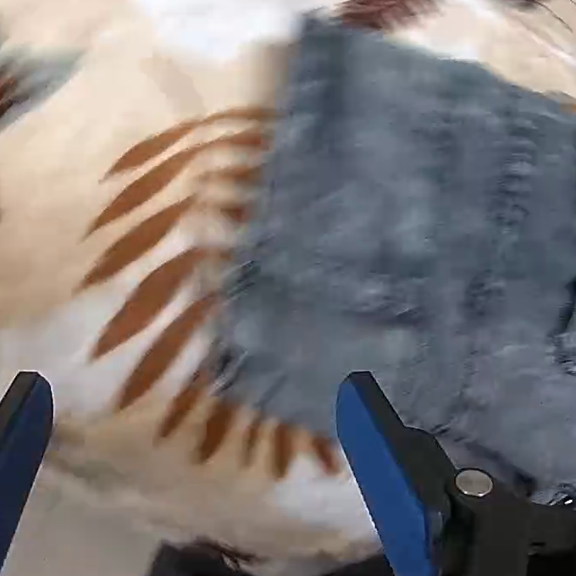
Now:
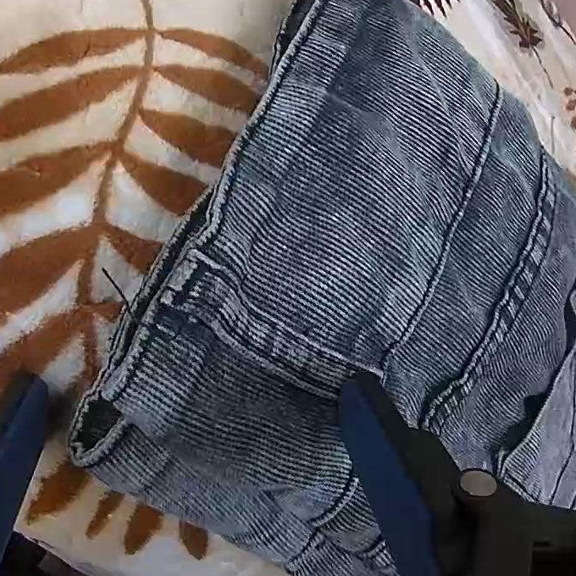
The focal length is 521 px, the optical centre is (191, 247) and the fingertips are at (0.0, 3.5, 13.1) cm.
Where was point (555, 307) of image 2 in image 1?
[562, 204]
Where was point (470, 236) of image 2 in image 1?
[461, 173]
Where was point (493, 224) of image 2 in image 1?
[477, 158]
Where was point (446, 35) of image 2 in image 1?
[402, 41]
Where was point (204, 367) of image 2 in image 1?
[280, 301]
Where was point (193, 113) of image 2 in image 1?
[241, 161]
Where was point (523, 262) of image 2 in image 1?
[511, 177]
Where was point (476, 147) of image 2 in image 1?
[444, 111]
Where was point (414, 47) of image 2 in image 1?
[375, 61]
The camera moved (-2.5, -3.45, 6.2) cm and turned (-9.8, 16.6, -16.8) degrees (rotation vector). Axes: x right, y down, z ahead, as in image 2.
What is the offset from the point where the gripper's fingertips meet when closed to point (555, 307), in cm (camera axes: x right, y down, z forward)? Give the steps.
In image 1: (562, 204)
Lens distortion: large, but it mostly cancels out here
Without the rotation = (562, 204) rotated by (9.8, -16.6, 16.8) degrees = (382, 202)
Parallax in x = 382 - 555 = -173 px
Pixels from centre = 382 - 191 = 191 px
Depth = (focal length * move right - pixels from centre * move ahead) / parallax = (521 * (-2.5) - 191 * 6.2) / (-173) = (-1302.5 - 1184.2) / (-173) = -2486.7 / (-173) = 14.4 cm
Right of the camera: about 12.3 cm
Down from the camera: about 2.0 cm
From the fingertips = (right, down, depth) - fingertips = (12.3, 2.0, 14.4) - (0.0, 3.5, 13.1) = (12.3, -1.5, 1.3) cm
Between the fingers? no
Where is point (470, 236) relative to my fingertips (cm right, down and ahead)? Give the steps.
In image 1: (461, 173)
Lens distortion: large, but it mostly cancels out here
Without the rotation = (461, 173) rotated by (9.8, -16.6, 16.8) degrees = (317, 148)
Parallax in x = 317 - 470 = -153 px
Pixels from centre = 317 - 191 = 126 px
Depth = (focal length * move right - pixels from centre * move ahead) / parallax = (521 * (-2.5) - 126 * 6.2) / (-153) = (-1302.5 - 781.2) / (-153) = -2083.7 / (-153) = 13.6 cm
Right of the camera: about 8.1 cm
Down from the camera: about -0.3 cm
From the fingertips = (right, down, depth) - fingertips = (8.1, -0.3, 13.6) - (0.0, 3.5, 13.1) = (8.1, -3.8, 0.5) cm
Between the fingers? no
